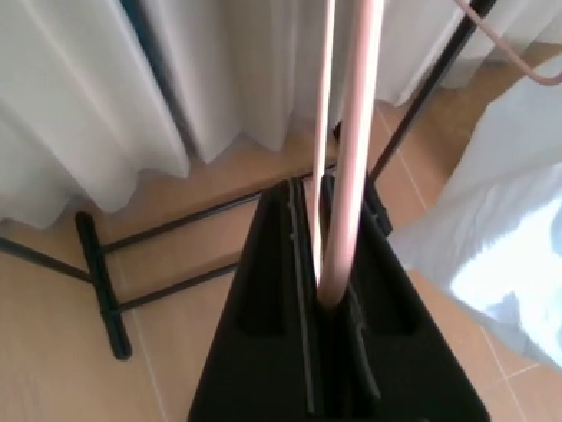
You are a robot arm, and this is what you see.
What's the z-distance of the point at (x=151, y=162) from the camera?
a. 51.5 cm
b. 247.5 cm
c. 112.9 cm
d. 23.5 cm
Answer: c
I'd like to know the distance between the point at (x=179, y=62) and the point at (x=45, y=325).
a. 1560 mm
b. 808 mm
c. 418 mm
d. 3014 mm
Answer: b
